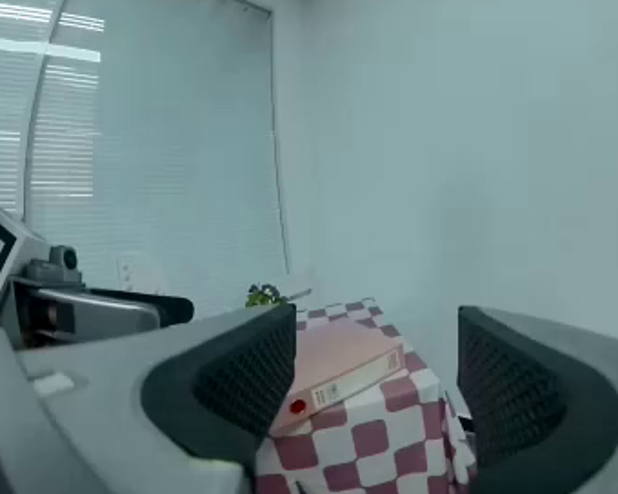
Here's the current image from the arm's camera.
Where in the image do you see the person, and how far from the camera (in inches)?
I don't see any person in this image.
I'd like the distance from the camera to the surface at 518,55. [inches]
22.3 in
Depth estimate for the folder, please. [inches]
20.1 in
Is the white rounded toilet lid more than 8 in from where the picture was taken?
There isn't a white rounded toilet lid in this view.
